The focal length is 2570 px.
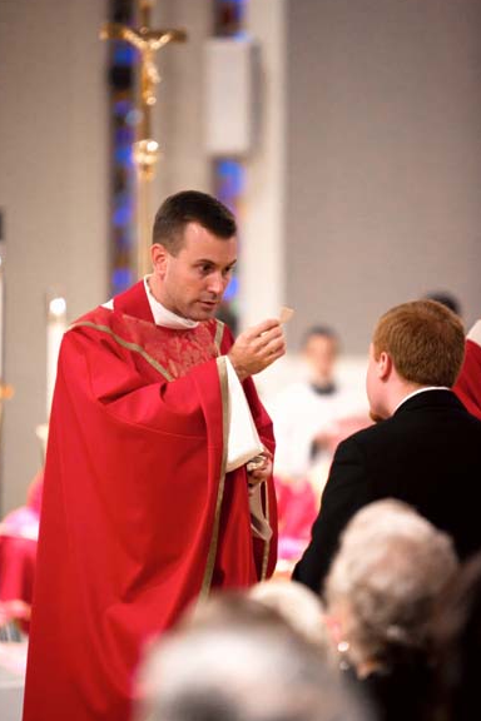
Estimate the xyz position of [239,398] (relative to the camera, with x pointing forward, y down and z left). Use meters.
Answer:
(6.58, 0.10, 0.00)

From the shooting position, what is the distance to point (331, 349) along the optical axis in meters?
17.0

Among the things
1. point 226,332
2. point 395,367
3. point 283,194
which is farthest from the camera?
point 283,194

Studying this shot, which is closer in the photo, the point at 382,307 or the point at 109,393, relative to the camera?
the point at 109,393

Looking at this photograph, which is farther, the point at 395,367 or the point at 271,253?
the point at 271,253

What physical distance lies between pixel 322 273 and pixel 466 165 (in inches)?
52.5

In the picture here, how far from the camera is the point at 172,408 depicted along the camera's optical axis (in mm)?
6516

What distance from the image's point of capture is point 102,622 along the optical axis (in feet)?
21.8

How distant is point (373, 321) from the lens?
19014mm

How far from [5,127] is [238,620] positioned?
55.2 feet

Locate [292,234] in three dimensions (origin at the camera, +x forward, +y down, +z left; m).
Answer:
(19.07, -0.93, -0.39)

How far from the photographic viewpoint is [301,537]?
1125 cm

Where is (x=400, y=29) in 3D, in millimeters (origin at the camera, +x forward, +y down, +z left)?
(18967, -2441, -1177)

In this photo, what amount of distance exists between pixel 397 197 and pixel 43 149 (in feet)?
9.12

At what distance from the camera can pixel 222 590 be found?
6740mm

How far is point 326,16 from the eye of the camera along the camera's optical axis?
62.2 ft

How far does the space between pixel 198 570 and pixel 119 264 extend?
1337cm

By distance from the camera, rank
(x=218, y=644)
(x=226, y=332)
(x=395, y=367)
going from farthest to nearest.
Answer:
(x=226, y=332) → (x=395, y=367) → (x=218, y=644)

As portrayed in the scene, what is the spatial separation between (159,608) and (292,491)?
212 inches

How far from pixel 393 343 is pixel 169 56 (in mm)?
14111

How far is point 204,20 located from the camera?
1950cm

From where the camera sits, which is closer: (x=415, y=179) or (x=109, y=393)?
(x=109, y=393)

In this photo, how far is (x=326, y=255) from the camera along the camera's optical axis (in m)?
19.1
